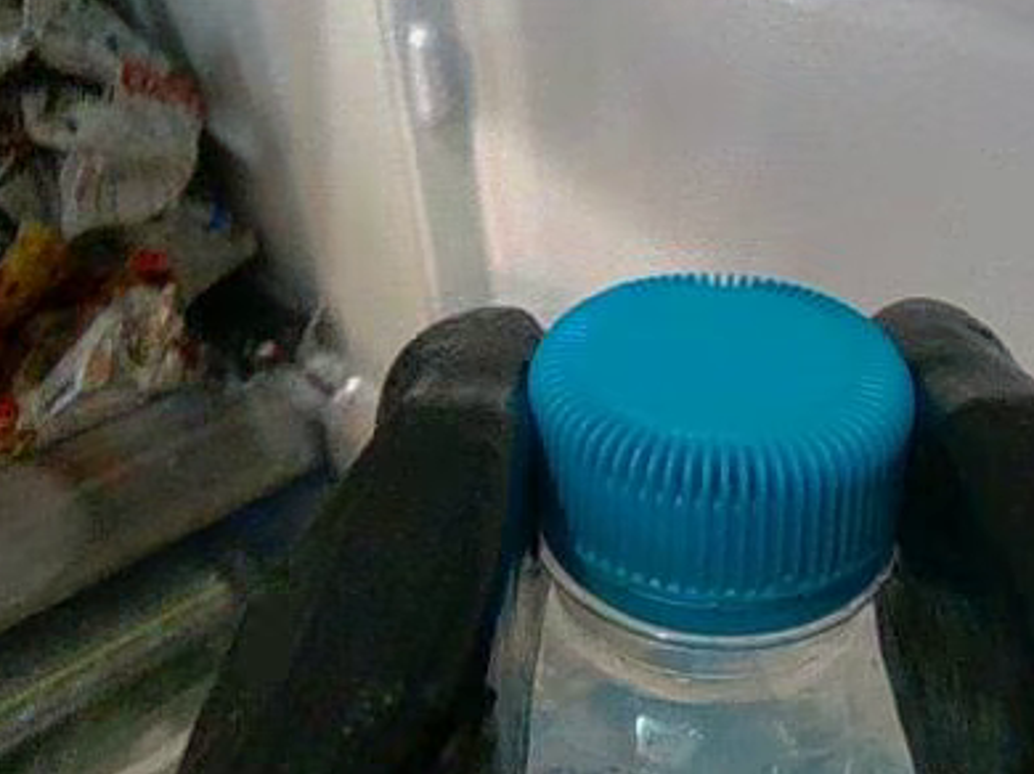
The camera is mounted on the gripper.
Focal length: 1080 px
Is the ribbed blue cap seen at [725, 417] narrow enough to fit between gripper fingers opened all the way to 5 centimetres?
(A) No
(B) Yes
(B)

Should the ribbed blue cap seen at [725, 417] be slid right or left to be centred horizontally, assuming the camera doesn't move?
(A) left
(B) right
(A)

